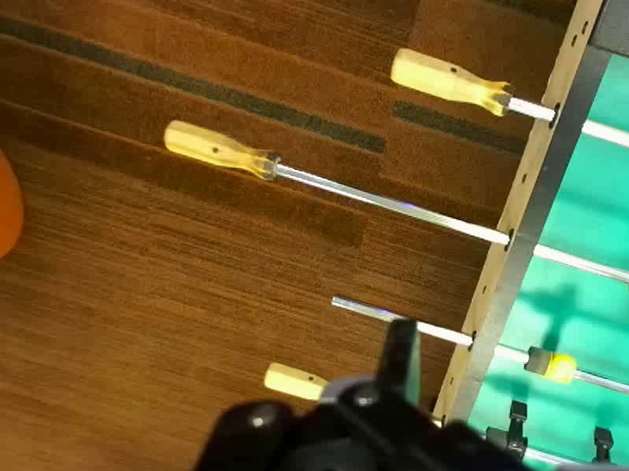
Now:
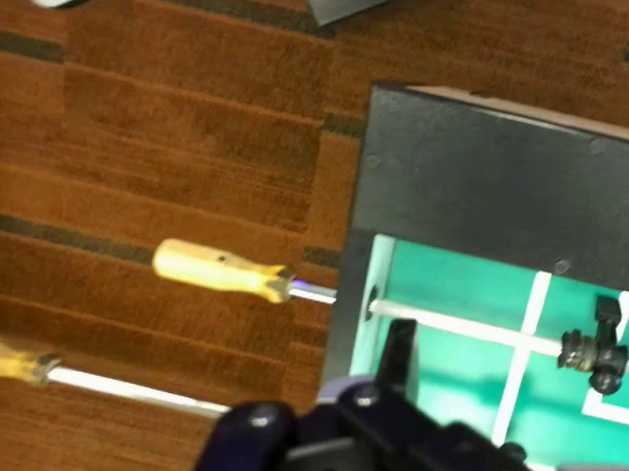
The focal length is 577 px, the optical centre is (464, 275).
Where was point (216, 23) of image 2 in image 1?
out of view
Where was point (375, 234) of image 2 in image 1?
[611, 56]
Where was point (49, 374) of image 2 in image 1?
[275, 169]
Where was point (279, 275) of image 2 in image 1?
[504, 90]
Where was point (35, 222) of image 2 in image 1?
[128, 56]
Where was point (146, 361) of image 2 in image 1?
[232, 204]
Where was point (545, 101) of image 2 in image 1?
out of view
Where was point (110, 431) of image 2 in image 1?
[195, 268]
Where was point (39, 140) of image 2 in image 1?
out of view
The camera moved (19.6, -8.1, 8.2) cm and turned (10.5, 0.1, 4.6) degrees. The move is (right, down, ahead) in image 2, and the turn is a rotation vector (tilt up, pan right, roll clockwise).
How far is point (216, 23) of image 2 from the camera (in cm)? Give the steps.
In image 1: out of view, so can't triangulate
Estimated depth: about 125.9 cm
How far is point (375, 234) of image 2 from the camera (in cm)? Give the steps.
In image 1: (611, 56)
Lens distortion: small
Without the rotation = (611, 56) rotated by (-10.5, -0.1, -4.6) degrees = (589, 160)
Parallax in x = 589 - 375 = 214 px
Pixels from centre = 589 - 464 = 125 px
Depth = (focal length * move right - pixels from centre * move ahead) / parallax = (577 * 19.6 - 125 * 8.2) / 214 = (11309.2 - 1025) / 214 = 10284.2 / 214 = 48.1 cm
